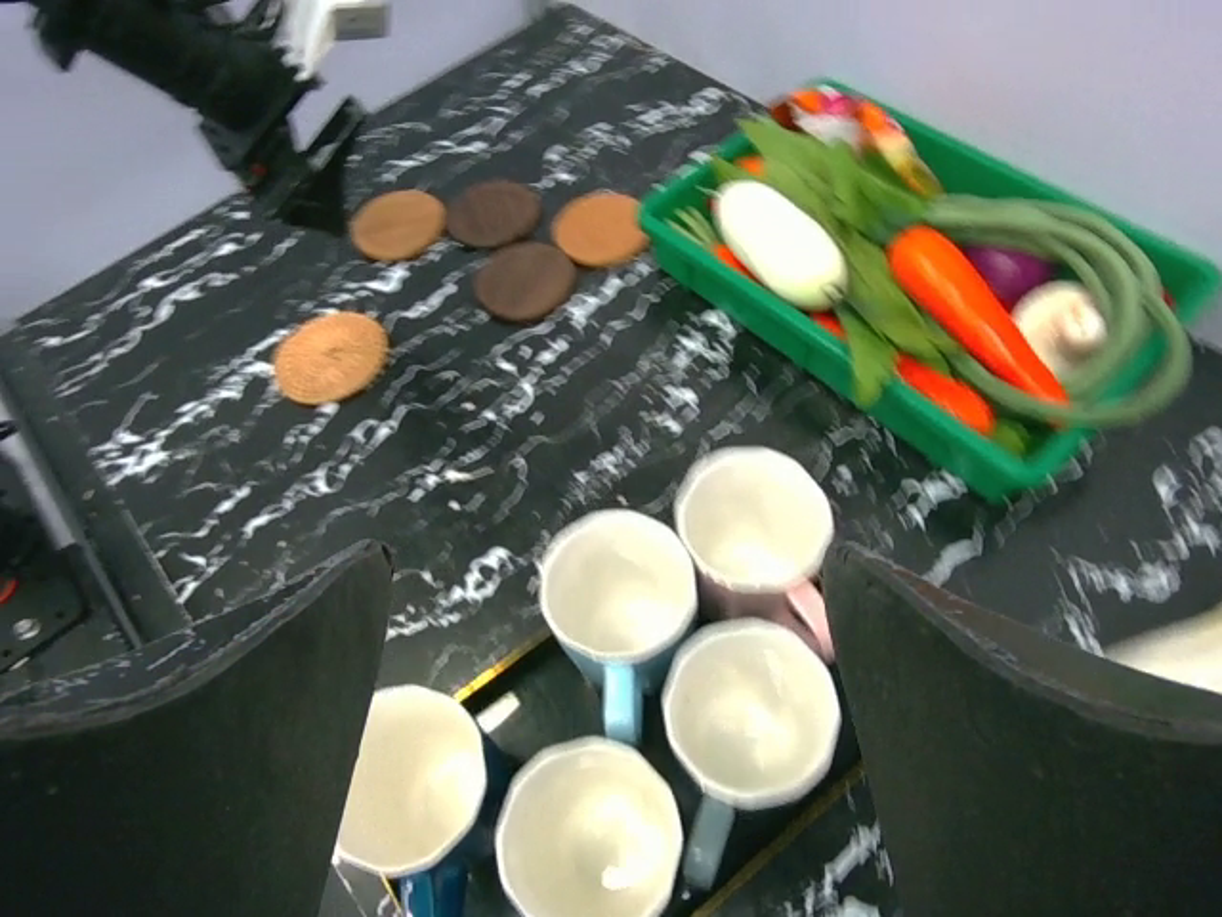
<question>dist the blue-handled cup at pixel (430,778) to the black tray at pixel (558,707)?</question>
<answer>114 millimetres</answer>
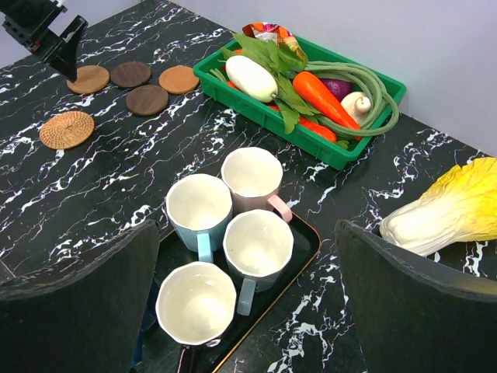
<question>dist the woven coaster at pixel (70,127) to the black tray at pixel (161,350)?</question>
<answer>451 millimetres</answer>
